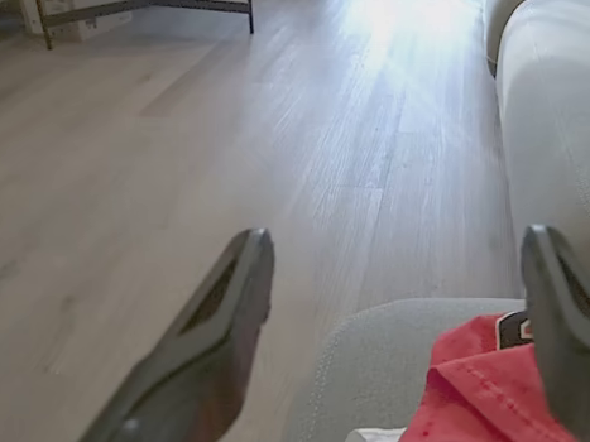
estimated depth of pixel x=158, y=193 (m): 1.42
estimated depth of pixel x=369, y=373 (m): 0.50
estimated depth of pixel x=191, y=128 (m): 1.70
